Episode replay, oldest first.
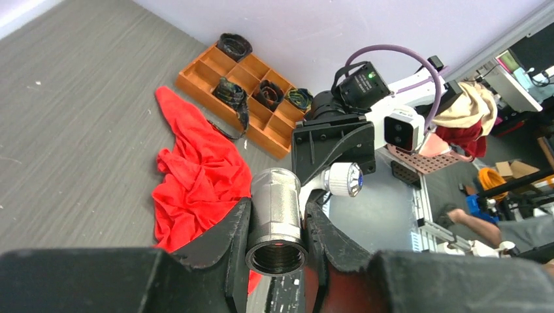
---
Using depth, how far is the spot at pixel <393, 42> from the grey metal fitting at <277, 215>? 33.3 inches
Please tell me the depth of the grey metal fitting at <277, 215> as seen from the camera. 4.6 inches
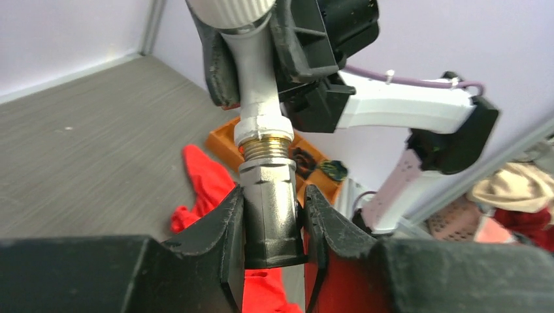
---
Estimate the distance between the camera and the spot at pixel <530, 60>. 25.3 inches
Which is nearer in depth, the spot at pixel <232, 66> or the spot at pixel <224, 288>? the spot at pixel <224, 288>
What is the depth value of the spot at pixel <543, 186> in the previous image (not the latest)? 96.8 inches
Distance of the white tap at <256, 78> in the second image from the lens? 5.3 inches
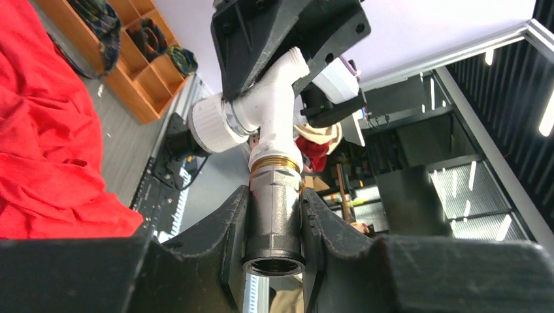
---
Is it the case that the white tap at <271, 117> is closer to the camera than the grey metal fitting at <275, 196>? no
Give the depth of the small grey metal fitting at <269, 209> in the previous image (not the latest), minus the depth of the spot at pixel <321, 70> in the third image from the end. -31.7 inches
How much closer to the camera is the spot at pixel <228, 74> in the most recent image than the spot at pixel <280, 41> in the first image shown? 26.6 inches
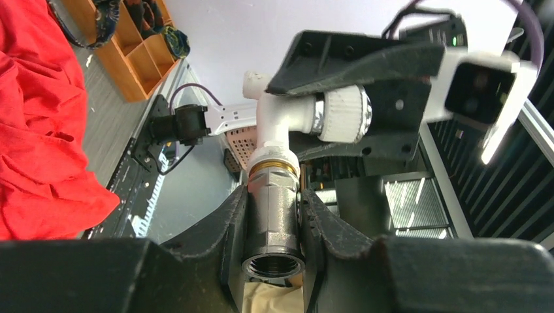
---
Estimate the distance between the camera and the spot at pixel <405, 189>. 163.6 inches
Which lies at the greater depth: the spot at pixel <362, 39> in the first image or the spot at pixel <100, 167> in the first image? the spot at pixel <362, 39> in the first image
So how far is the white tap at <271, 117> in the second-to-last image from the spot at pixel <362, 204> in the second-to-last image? 161.5 inches
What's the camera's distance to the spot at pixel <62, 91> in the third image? 16.9 inches
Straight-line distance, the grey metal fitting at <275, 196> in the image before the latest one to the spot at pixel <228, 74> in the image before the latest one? 3.8 inches
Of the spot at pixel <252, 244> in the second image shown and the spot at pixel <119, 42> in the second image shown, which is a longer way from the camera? the spot at pixel <119, 42> in the second image shown
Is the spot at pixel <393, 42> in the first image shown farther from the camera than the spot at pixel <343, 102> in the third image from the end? yes
